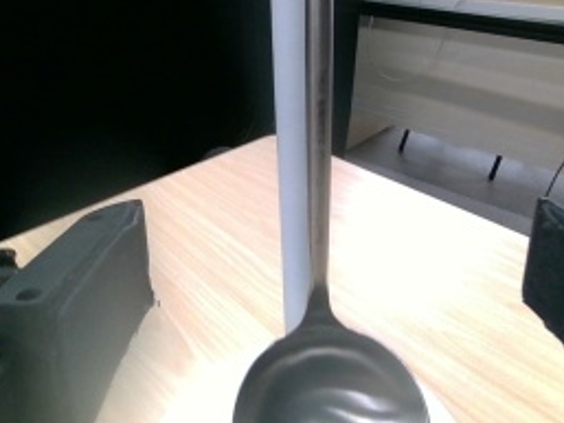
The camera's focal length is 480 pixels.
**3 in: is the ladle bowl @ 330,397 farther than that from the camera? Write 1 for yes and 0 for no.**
1

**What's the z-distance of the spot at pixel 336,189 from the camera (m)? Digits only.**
0.603

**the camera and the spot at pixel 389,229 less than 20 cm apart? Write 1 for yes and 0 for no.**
0

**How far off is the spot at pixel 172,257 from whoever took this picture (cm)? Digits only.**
50.6

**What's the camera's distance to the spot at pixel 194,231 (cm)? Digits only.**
54.3

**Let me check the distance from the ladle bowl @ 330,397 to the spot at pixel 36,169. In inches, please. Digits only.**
56.4

